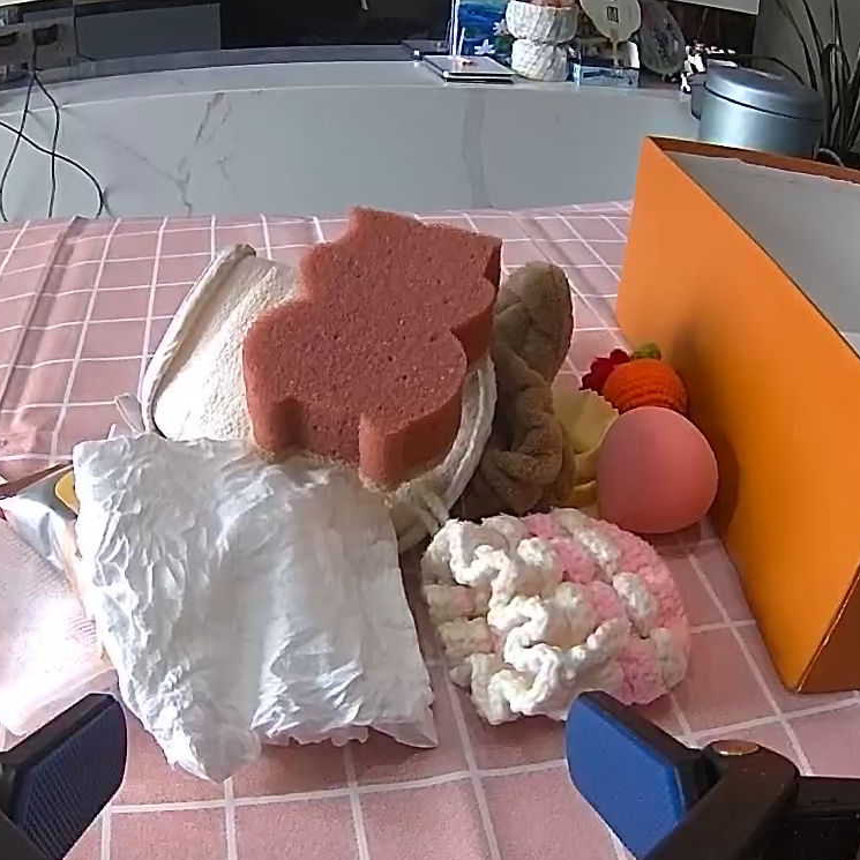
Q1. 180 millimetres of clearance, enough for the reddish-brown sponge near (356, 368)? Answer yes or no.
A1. yes

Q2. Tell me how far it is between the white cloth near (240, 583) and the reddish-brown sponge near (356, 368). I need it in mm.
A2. roughly 80 millimetres

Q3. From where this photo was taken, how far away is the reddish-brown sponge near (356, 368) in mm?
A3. roughly 282 millimetres

